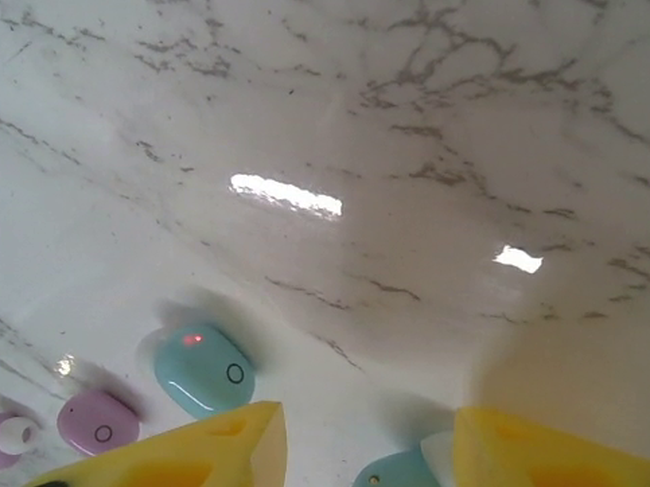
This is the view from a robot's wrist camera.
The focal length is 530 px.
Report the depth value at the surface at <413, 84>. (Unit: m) 0.067 m
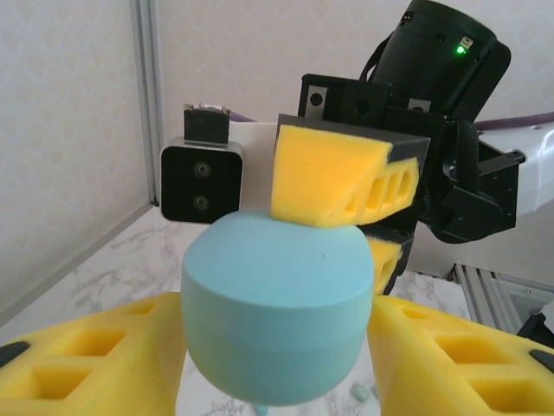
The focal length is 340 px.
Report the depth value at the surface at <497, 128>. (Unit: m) 0.260 m
